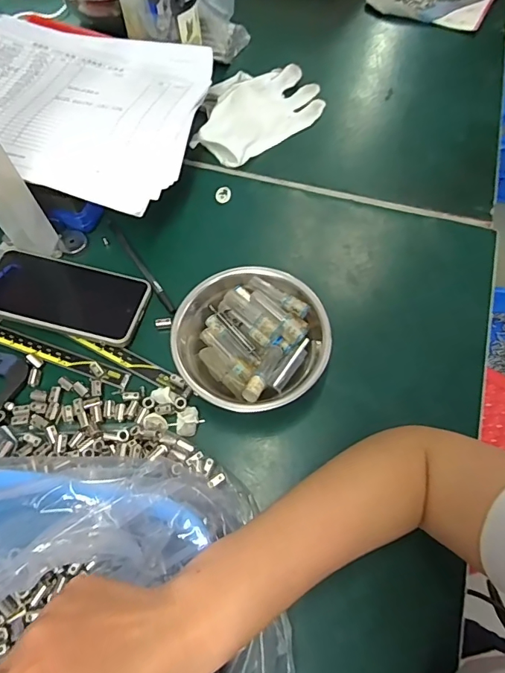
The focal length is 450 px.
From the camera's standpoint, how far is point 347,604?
0.330 m

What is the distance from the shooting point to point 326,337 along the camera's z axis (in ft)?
1.204

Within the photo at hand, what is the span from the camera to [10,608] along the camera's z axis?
1.022ft

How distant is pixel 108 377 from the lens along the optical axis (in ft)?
1.312

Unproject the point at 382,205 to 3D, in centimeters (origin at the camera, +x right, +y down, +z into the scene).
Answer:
(14.2, -14.3, 49.0)

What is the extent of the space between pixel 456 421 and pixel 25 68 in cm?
57.1

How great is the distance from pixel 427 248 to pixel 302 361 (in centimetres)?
19.2

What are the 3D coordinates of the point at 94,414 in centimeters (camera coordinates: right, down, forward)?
(-13.6, 6.7, 38.5)

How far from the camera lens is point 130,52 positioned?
1.709ft

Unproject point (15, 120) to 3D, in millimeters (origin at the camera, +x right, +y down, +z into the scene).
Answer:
(-235, -213, 443)

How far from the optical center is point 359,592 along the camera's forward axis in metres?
0.334

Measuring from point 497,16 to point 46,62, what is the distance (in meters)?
0.641

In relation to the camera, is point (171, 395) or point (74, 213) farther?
point (74, 213)

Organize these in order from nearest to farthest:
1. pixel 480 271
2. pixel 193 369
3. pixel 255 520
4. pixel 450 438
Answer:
pixel 255 520, pixel 450 438, pixel 193 369, pixel 480 271

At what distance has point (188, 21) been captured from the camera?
1.678 ft

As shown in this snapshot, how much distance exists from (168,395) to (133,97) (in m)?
0.322

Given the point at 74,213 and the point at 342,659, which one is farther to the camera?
the point at 74,213

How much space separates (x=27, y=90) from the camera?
1.545 feet

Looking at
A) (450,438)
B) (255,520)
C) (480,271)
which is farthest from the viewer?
(480,271)

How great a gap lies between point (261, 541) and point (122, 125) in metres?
0.403

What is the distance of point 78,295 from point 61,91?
0.220m

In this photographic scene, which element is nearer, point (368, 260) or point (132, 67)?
point (368, 260)

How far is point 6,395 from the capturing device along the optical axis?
0.394 meters
